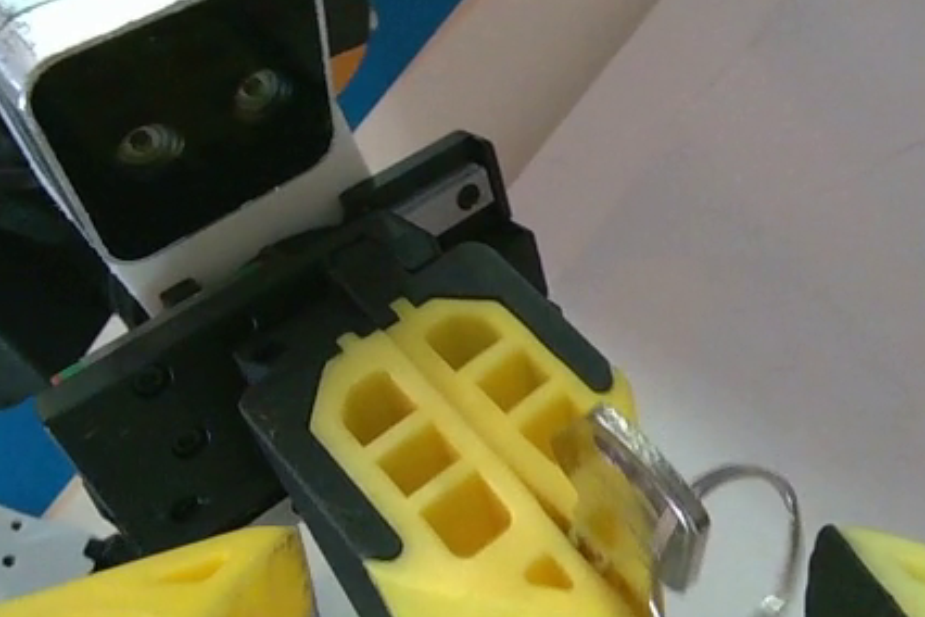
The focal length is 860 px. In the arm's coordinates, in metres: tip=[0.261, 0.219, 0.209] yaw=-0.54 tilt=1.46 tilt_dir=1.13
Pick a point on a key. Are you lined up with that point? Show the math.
Key: at (645, 494)
Where the gripper would land if it went straight down: below the image
Gap right in the image ≈ 0.013 m
Gap up in the image ≈ 0.004 m
Image right, in the arm's axes = (cos(yaw), sin(yaw)) = (cos(-0.54), sin(-0.54)) = (0.858, -0.514)
Image up, in the arm's axes = (-sin(yaw), cos(yaw)) = (0.514, 0.858)
Move = gap right × image right + gap up × image up = 0.013 × (0.858, -0.514) + 0.004 × (0.514, 0.858) = (0.013, -0.003) m
Target = tip + move = (0.261, 0.219) + (0.013, -0.003) = (0.274, 0.216) m
Length of the move = √(0.013² + (-0.003)²) = 0.013 m
Lined up (within 0.02 m)? 0.013 < 0.02, so yes
